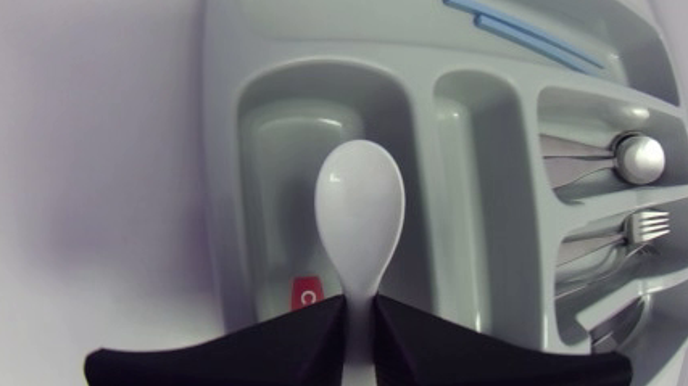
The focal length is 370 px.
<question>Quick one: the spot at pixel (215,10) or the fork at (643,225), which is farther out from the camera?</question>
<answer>fork at (643,225)</answer>
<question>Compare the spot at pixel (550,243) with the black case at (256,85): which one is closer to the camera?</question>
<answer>Black case not found</answer>
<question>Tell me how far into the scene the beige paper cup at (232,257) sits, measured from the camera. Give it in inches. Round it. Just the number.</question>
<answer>No beige paper cup in view</answer>
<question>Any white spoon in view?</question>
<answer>Yes</answer>
